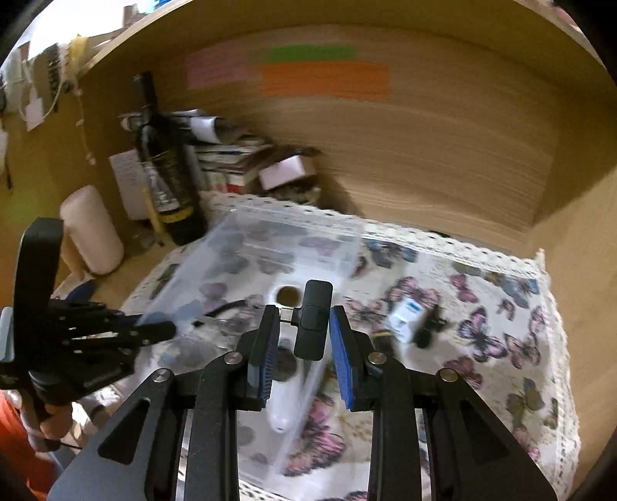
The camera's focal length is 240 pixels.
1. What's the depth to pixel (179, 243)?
That's 369 mm.
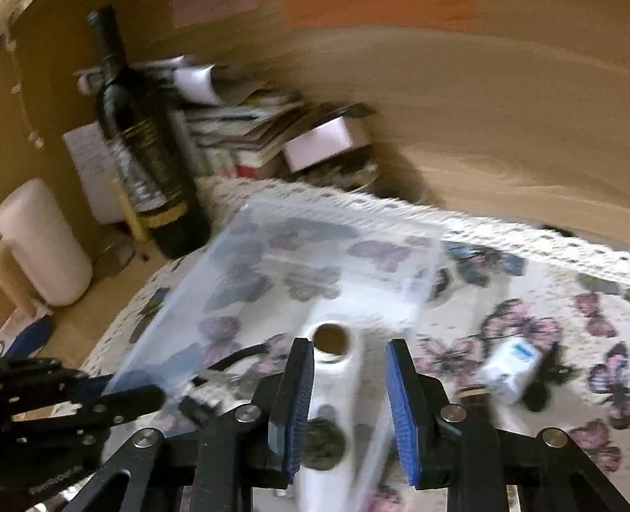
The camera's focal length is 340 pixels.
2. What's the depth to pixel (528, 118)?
That's 282 mm.
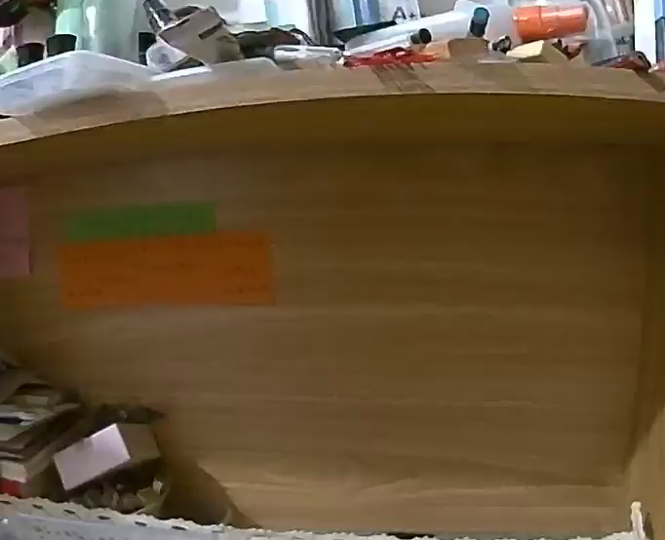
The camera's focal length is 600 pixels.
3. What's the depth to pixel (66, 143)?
That's 332 mm.
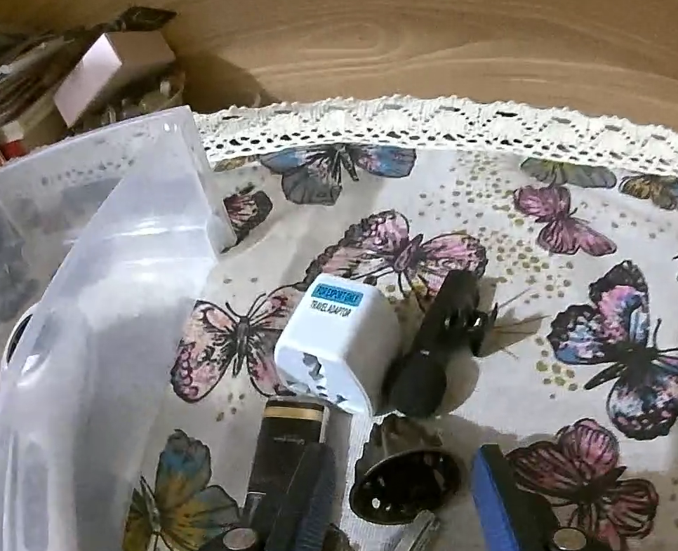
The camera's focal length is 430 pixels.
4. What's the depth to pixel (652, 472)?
That's 105 mm.
